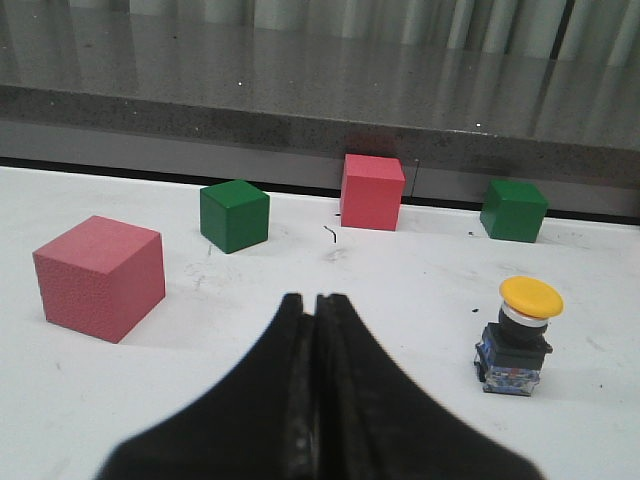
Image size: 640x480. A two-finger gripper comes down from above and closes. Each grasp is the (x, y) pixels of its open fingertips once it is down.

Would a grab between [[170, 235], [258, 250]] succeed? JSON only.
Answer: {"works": false, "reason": "slips"}

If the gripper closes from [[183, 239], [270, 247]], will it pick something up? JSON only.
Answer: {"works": false, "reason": "slips"}

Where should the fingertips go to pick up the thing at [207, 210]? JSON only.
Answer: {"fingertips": [[194, 218], [274, 225]]}

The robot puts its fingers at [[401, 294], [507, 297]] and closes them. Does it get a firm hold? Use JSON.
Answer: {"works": false, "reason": "slips"}

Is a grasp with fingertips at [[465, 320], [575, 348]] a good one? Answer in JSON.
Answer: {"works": true}

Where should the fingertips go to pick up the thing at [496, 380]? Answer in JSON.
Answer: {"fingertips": [[478, 325], [562, 333]]}

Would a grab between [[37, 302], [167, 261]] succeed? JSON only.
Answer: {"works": true}

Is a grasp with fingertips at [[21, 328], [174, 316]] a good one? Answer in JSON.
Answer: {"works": false, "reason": "slips"}

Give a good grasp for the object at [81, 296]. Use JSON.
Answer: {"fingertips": [[33, 283], [170, 270]]}

